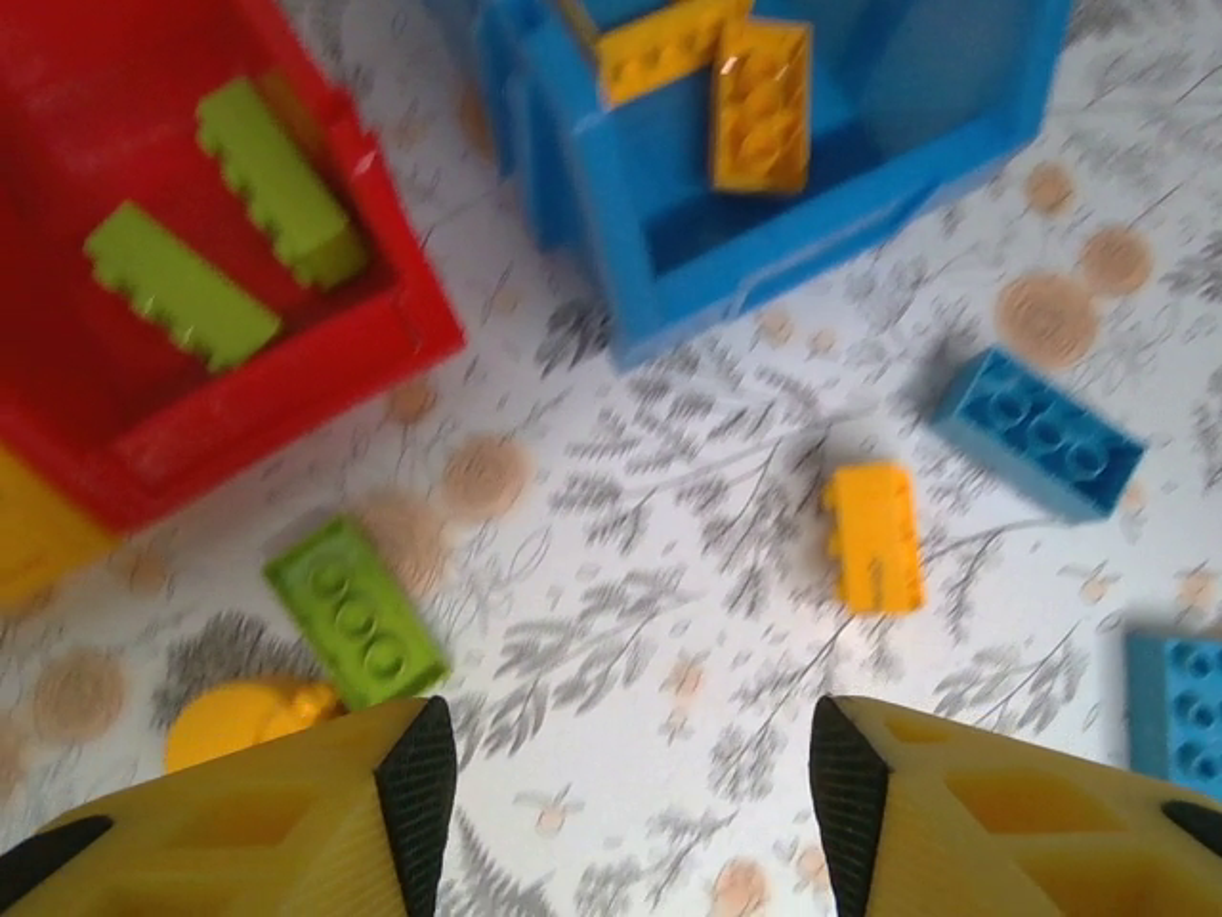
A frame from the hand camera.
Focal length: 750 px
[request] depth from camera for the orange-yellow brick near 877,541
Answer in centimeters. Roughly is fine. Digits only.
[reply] 23
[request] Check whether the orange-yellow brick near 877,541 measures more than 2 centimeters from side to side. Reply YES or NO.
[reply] YES
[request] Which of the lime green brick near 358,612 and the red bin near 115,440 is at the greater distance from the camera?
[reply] lime green brick
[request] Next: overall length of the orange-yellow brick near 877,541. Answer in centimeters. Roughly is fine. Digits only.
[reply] 5
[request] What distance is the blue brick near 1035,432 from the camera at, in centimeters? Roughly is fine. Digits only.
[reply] 26
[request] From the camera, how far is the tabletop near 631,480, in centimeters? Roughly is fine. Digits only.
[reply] 26
